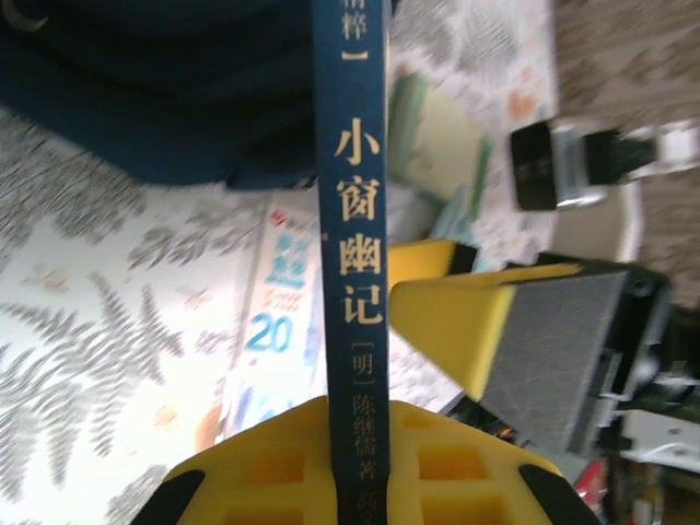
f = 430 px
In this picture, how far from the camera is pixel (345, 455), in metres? 0.062 m
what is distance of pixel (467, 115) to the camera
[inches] 18.4 in
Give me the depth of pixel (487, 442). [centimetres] 7.0 cm
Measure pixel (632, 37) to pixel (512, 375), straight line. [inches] 26.6 in
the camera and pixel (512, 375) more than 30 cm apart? No
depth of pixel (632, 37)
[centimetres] 58.8 cm
